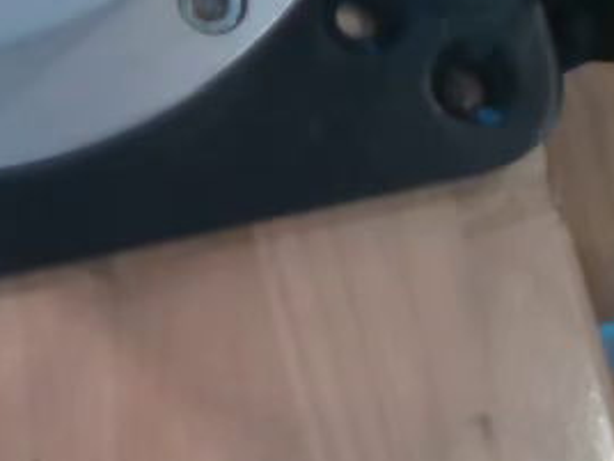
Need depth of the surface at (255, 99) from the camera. Around 17.8 cm.
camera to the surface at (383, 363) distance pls Depth: 18.9 cm.
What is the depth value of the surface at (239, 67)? I'd estimate 17.7 cm.
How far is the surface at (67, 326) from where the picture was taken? The depth is 18.1 cm.
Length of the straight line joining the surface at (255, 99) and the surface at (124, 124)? 2.1 cm
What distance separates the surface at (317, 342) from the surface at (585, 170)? 85.5 cm or so.
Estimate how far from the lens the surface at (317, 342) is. 18.7 cm, roughly.
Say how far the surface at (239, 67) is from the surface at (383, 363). Looks like 4.4 cm.
